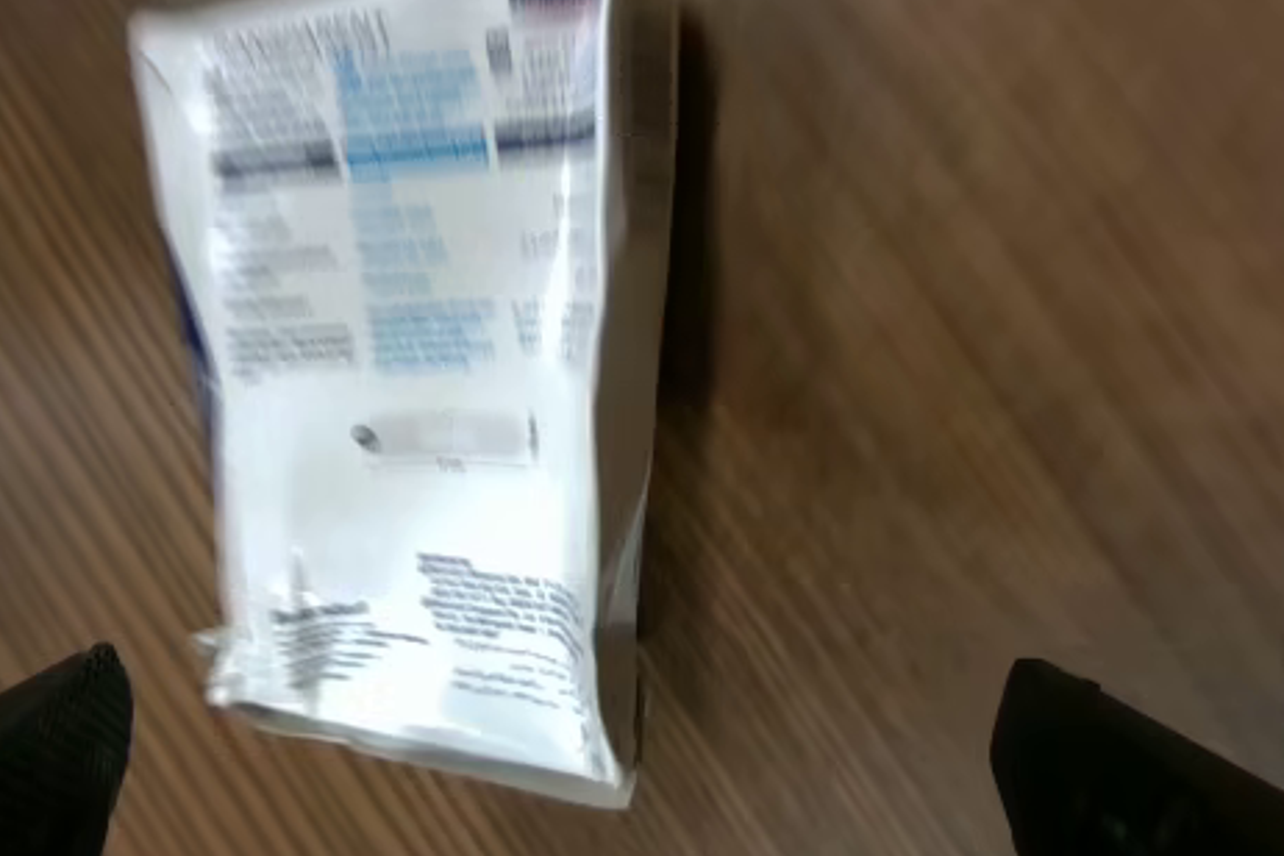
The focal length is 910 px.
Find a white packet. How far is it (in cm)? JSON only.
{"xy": [412, 109], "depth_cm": 10.9}
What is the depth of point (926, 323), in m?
0.119
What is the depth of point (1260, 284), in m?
0.105
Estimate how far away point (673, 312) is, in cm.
13.1
